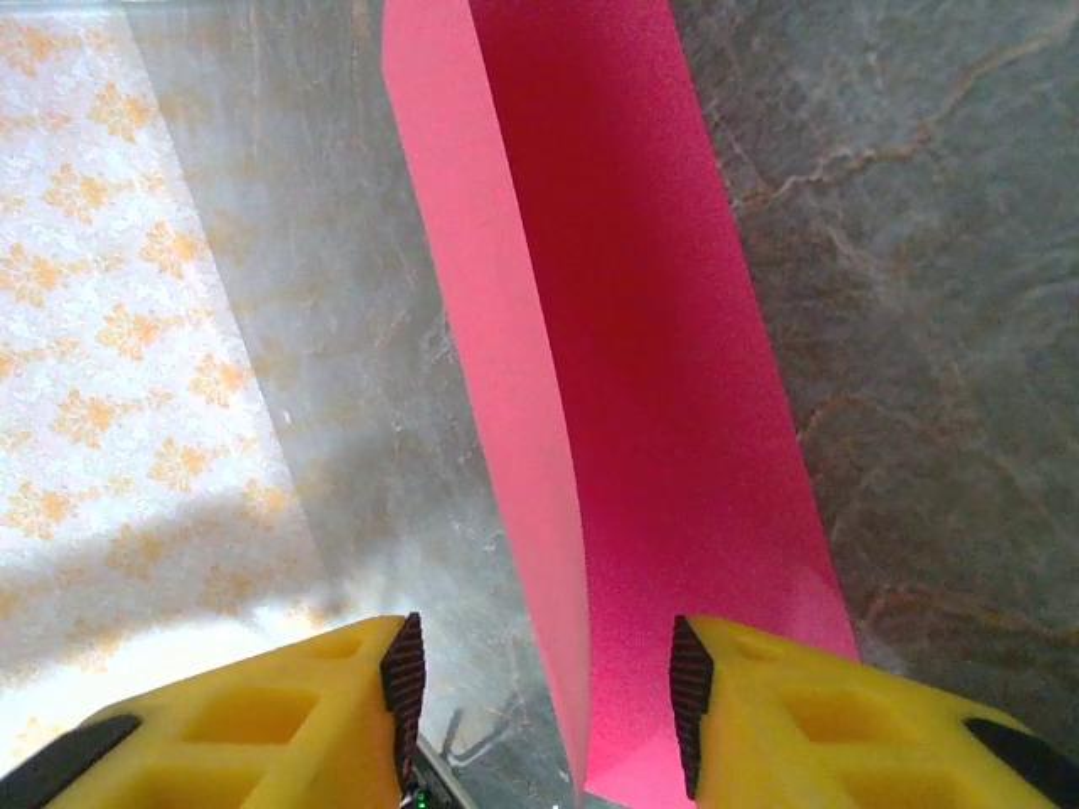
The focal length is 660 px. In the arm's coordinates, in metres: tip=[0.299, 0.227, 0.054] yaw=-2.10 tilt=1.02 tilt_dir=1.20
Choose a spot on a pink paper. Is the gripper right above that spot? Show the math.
Pink paper: at (604, 319)
Where the gripper would land: (711, 559)
Error right in the picture ≈ -0.029 m
Error up in the picture ≈ 0.030 m
Picture right, in the arm's axes = (cos(yaw), sin(yaw)) = (cos(-2.10), sin(-2.10)) = (-0.505, -0.863)
Picture up, in the arm's axes = (-sin(yaw), cos(yaw)) = (0.863, -0.505)
Move = error right · picture right + error up · picture up = -0.029 · (-0.505, -0.863) + 0.030 · (0.863, -0.505) = (0.041, 0.010) m
New position = tip + move = (0.299, 0.227) + (0.041, 0.010) = (0.340, 0.237) m
Length of the move = √(0.041² + 0.010²) = 0.042 m
Lined up (within 0.02 m)? 0.042 ≥ 0.02, so no
